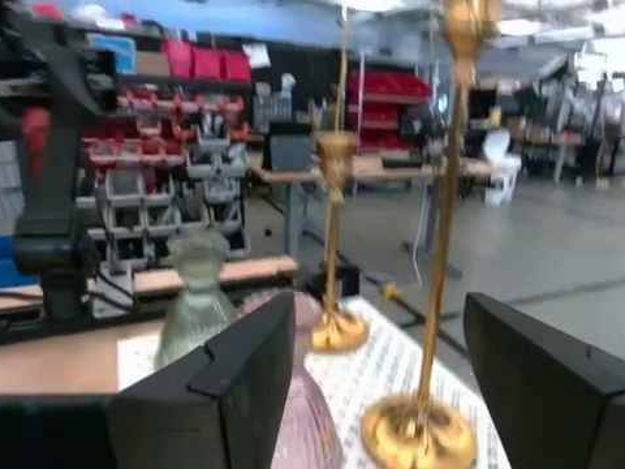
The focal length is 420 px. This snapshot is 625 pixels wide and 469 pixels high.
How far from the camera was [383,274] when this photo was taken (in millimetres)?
2937

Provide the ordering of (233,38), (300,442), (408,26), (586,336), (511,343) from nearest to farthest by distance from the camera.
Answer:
(511,343) → (300,442) → (586,336) → (233,38) → (408,26)

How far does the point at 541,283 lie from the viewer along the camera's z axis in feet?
9.30

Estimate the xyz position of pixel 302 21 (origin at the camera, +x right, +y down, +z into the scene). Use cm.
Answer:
(-10.1, -234.4, 463.0)

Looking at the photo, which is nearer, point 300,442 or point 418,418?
point 300,442

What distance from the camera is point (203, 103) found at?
2.13m

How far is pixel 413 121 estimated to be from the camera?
15.547 ft

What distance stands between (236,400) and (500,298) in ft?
9.28

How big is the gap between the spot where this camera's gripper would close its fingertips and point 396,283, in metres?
2.76

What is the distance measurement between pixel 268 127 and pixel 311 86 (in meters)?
2.65

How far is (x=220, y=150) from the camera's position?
220.0cm

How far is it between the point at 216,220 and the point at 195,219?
109mm

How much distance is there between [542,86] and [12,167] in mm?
5605

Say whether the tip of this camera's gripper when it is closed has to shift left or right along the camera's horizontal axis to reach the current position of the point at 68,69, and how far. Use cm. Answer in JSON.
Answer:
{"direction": "left", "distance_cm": 19.9}

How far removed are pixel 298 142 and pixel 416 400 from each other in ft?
6.97

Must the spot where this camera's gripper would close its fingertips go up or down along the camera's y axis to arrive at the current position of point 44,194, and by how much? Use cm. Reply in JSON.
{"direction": "up", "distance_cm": 7.1}

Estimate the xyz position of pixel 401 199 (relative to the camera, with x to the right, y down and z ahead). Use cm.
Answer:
(106.5, -41.0, 494.8)

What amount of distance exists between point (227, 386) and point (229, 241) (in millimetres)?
2359

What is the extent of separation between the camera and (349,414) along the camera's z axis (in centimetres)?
26.4

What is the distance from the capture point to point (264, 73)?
4471 millimetres

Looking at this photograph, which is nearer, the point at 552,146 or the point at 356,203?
the point at 356,203

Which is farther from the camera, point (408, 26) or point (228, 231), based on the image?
point (408, 26)

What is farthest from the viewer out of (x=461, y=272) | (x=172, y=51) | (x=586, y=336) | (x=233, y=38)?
(x=233, y=38)

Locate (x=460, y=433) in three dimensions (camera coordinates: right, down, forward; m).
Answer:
(0.086, 0.115, 0.238)

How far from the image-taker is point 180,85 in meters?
2.08

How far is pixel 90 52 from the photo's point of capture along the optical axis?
347mm

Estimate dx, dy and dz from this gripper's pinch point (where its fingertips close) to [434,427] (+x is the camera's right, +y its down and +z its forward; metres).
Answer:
(0.052, 0.090, 0.124)
